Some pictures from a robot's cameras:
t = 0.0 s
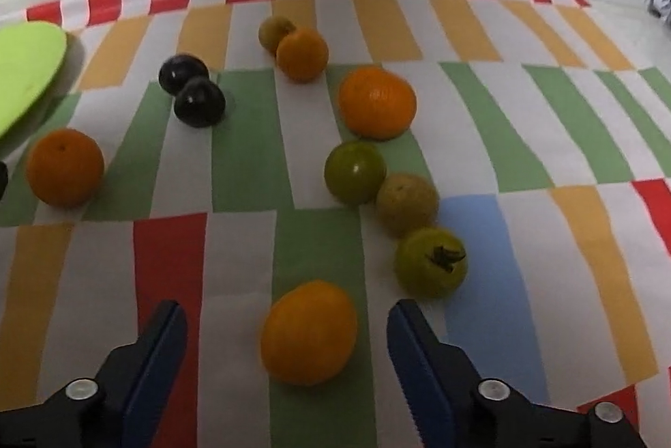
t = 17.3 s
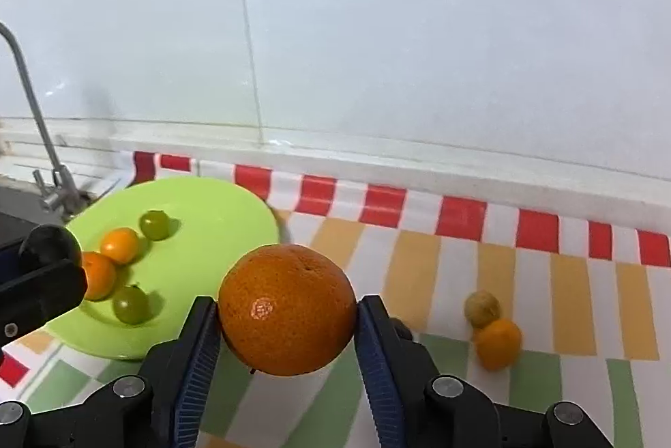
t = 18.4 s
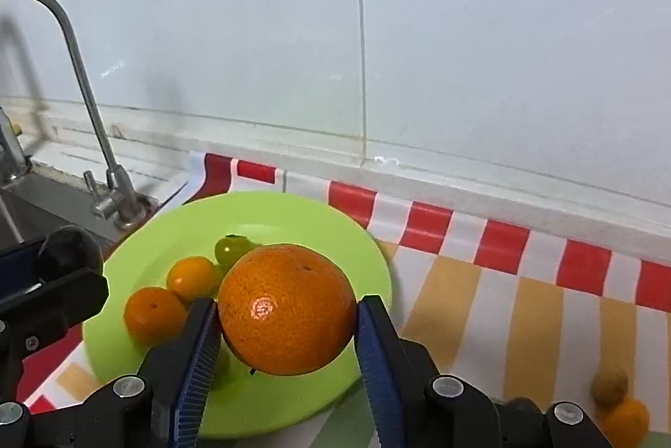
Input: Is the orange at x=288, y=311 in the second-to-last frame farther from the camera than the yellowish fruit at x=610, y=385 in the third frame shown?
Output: no
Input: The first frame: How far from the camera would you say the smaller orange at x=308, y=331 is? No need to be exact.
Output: 127 mm
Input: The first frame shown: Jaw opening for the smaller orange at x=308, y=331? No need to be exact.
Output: 32 mm
